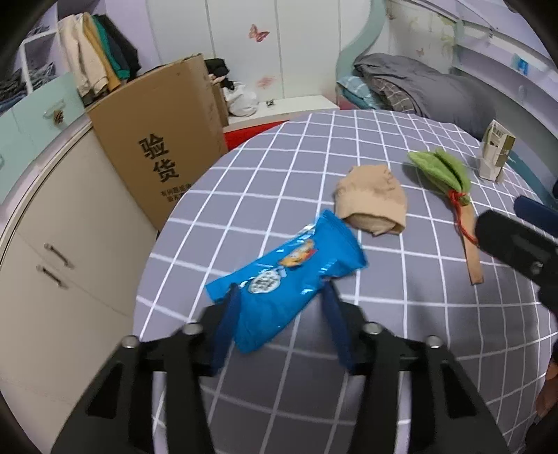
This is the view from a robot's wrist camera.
So how far away from us is the blue wrapper at pixel (286, 276) in this picture?
(A) 130 mm (B) 201 mm
-> A
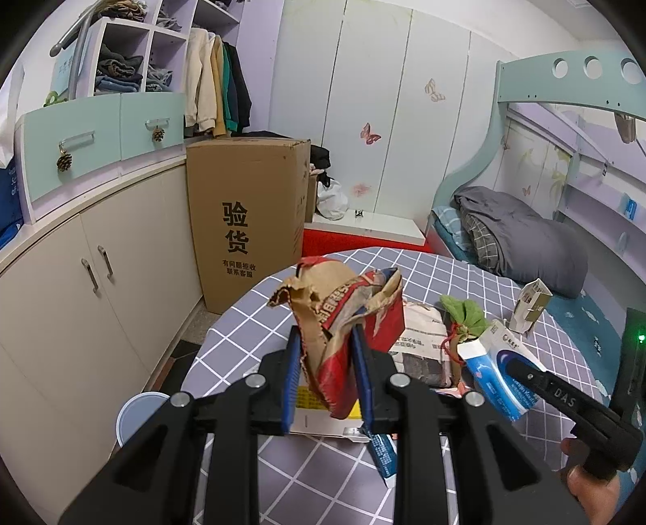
So how far away from us is the grey checked table at pixel (262, 324) in this picture?
(A) 259 mm (B) 369 mm
-> A
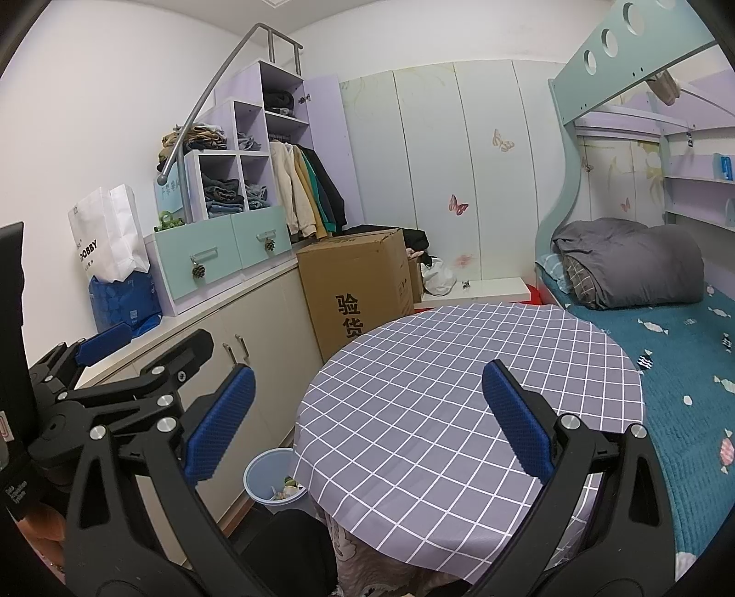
So how far away from us is point (256, 230) in this picture?
(A) 1201 mm (B) 1750 mm
-> A
